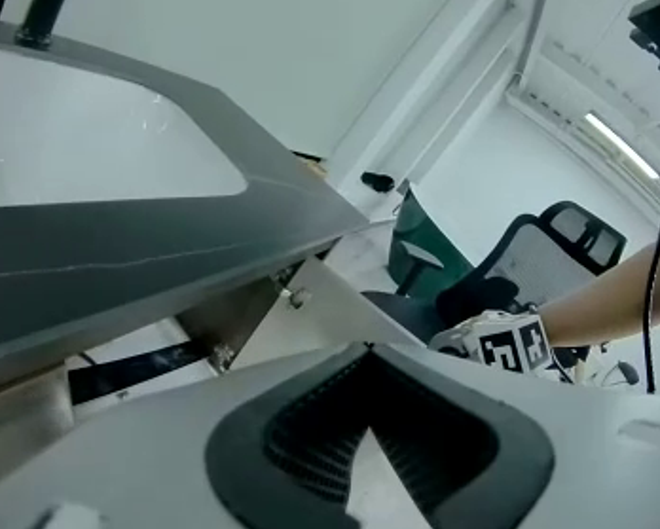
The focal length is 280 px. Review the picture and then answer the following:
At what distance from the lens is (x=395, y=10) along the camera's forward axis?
0.95 metres

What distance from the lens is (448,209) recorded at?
4.16 meters

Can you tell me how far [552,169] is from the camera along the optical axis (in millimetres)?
3309

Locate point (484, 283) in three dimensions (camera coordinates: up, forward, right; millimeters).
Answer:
(-91, 1033, 596)

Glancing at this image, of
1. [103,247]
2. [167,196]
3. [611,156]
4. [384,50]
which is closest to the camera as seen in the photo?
[103,247]

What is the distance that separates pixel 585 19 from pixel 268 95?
2.85m

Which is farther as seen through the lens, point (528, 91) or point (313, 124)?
point (528, 91)

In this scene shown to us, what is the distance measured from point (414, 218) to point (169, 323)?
179.7 cm

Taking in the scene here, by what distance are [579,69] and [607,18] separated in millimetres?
908

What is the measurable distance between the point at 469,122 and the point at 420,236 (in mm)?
1908

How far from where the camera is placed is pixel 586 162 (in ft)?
9.81

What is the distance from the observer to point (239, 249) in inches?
9.63

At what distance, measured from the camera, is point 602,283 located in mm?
293

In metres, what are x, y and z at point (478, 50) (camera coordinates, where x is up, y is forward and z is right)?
(1.826, 1.832, 1.273)

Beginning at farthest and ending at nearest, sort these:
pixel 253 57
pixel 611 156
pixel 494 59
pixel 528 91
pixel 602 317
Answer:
pixel 528 91, pixel 611 156, pixel 494 59, pixel 253 57, pixel 602 317

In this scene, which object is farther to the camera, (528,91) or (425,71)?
(528,91)

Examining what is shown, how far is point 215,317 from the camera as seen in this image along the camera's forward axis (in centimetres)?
64.5

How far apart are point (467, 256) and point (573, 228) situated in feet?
3.51

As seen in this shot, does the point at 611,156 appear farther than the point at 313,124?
Yes

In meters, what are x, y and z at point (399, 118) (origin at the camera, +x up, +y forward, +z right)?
(0.843, 1.485, 0.394)

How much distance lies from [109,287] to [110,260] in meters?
0.02

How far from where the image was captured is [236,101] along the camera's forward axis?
34.19 inches

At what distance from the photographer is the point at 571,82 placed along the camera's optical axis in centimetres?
208.8
